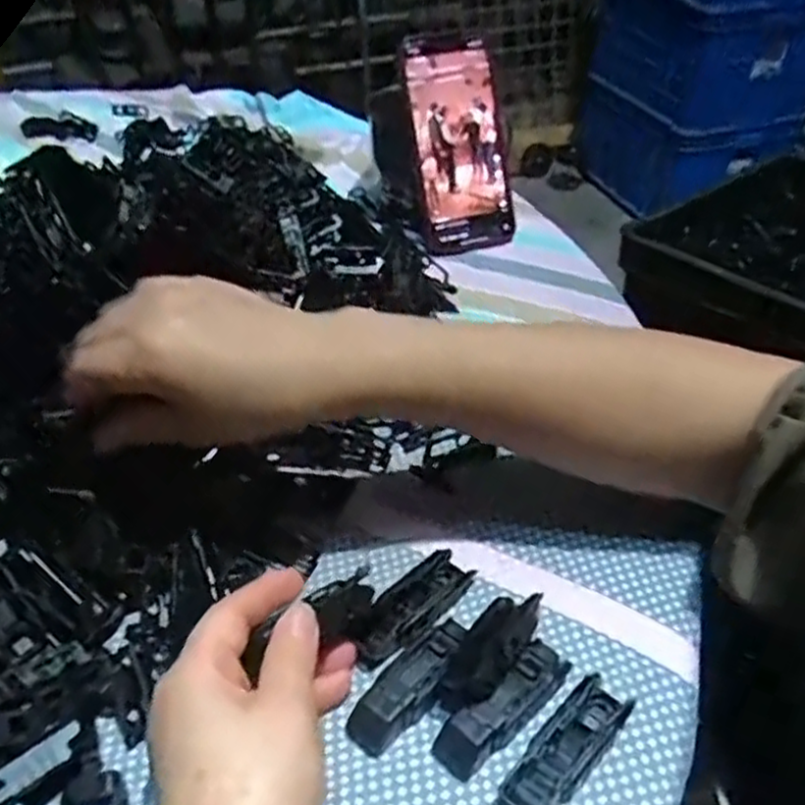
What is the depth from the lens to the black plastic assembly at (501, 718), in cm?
30.5
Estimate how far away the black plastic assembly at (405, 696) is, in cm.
31.2
